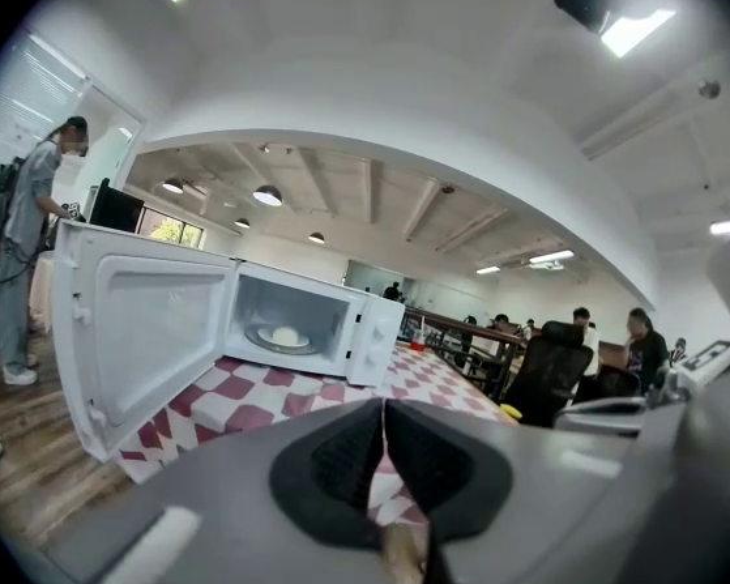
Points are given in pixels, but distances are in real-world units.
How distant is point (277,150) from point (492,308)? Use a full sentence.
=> The actual distance between point (492,308) and point (277,150) is close to 20.3 ft.
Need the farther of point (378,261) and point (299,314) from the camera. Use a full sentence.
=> Of point (378,261) and point (299,314), the camera is farther from point (378,261).
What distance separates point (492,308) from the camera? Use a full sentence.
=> The camera is separated from point (492,308) by 15.6 ft.
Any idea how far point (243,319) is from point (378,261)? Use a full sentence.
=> The straight-line distance between point (243,319) and point (378,261) is 14.5 ft.
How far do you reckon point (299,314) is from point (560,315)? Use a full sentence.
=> Going straight from point (299,314) to point (560,315) covers 17.7 ft.
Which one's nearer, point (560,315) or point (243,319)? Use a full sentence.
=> Between point (560,315) and point (243,319), the one closer to the camera is point (243,319).
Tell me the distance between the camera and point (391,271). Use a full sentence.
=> The distance from the camera to point (391,271) is 16.0 ft.
